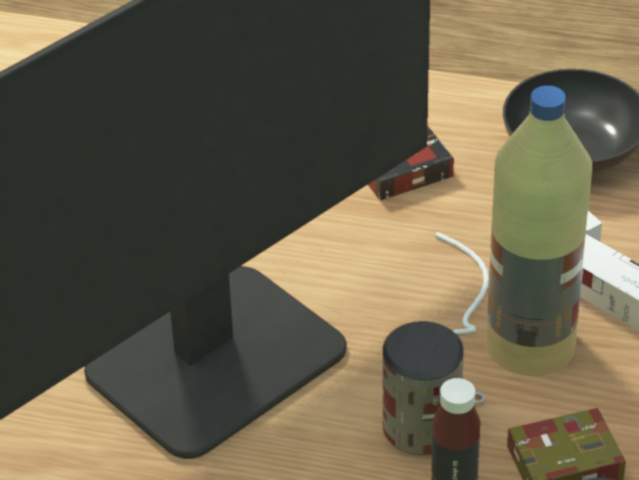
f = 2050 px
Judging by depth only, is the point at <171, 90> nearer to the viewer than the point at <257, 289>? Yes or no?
yes
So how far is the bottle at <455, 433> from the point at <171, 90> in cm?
39 centimetres
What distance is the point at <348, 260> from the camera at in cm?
210 centimetres
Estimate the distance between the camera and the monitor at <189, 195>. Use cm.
183 centimetres
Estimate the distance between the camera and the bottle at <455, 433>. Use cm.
180 centimetres
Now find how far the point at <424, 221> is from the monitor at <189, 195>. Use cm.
39 centimetres
